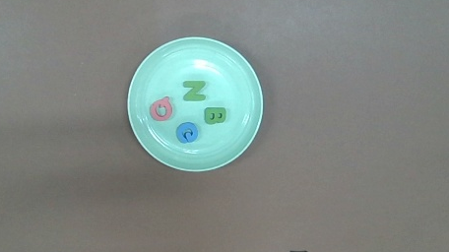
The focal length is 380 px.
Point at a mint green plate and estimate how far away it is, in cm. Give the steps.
Location: (194, 94)
Edge pixels: (128, 104), (262, 104)
Size in the image = 262 − 128 = 134 px
Real size ≈ 19.7 cm
Depth = focal length × real size ÷ size in the image = 380 × 19.7 ÷ 134 = 55.9 cm
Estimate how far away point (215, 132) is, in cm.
58.3
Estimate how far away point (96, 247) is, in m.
0.623
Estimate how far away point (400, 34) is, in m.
0.558
